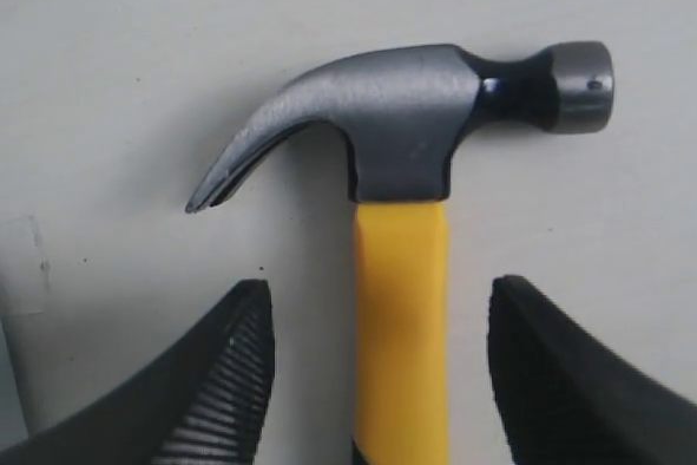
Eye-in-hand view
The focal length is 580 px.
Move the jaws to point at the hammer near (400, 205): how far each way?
right 0.5 centimetres, then up 1.0 centimetres

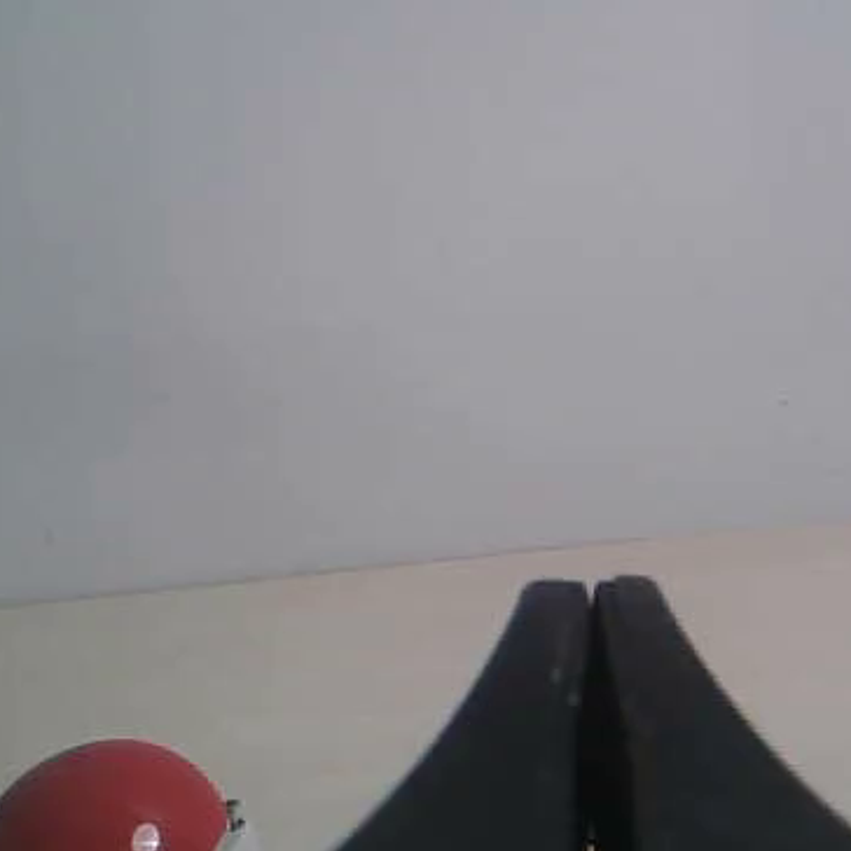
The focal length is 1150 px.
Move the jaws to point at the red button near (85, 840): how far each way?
left 17.2 centimetres, then down 23.3 centimetres

